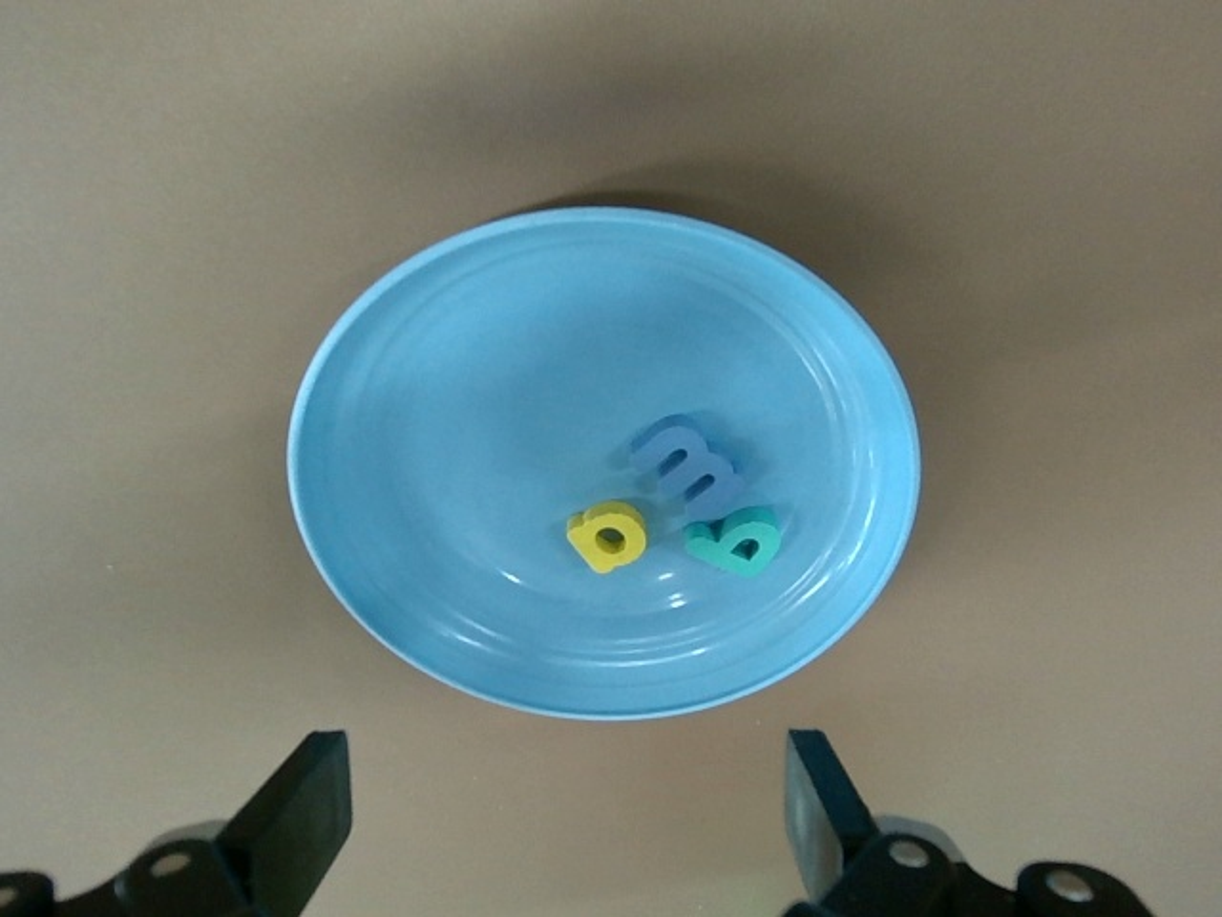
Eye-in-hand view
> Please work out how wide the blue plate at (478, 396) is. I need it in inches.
about 7.5 in
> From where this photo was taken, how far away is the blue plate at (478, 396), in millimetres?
about 232 mm
